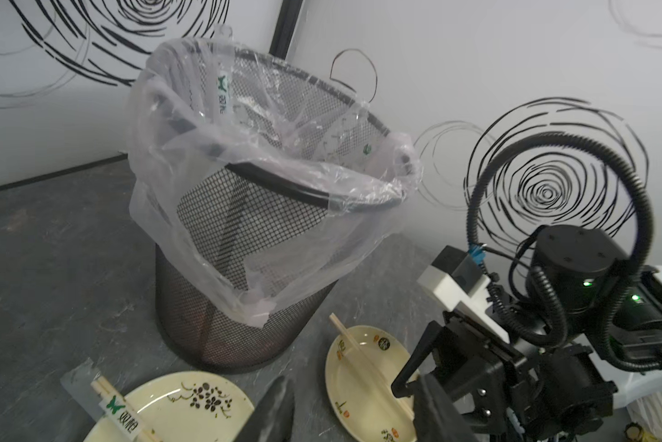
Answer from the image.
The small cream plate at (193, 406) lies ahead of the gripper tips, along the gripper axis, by 0.133 m.
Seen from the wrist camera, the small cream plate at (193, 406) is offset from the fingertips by 0.163 m to the left.
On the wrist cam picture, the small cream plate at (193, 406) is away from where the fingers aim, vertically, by 0.218 m down.
